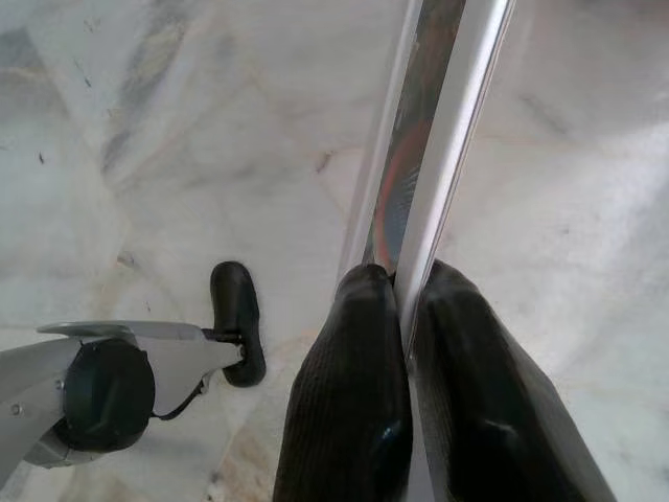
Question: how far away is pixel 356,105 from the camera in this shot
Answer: The camera is separated from pixel 356,105 by 0.645 meters.

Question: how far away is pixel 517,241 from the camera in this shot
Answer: The camera is separated from pixel 517,241 by 0.612 meters.

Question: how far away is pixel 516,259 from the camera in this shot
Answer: The camera is separated from pixel 516,259 by 0.614 meters.

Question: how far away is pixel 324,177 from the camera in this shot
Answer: The camera is separated from pixel 324,177 by 0.660 meters.

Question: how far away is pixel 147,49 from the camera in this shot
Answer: The camera is separated from pixel 147,49 by 0.726 meters.

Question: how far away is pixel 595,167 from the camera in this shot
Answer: The camera is separated from pixel 595,167 by 0.592 meters.

